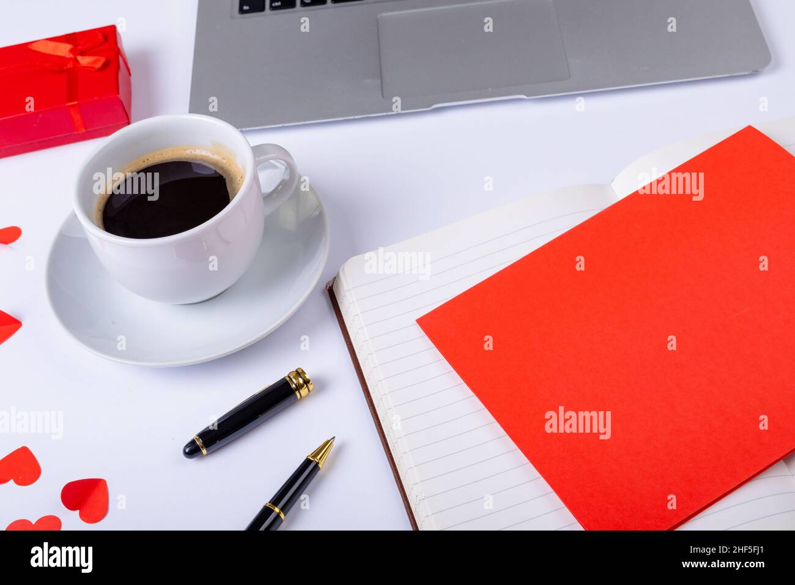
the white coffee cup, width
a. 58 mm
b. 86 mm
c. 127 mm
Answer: b
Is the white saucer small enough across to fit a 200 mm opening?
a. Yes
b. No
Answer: a
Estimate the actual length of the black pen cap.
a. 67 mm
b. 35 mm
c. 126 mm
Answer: a
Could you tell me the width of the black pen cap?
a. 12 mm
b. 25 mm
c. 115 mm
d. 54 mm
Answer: a
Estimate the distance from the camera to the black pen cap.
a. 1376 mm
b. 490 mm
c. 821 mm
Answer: b
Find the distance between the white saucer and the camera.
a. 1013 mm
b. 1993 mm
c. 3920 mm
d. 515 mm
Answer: d
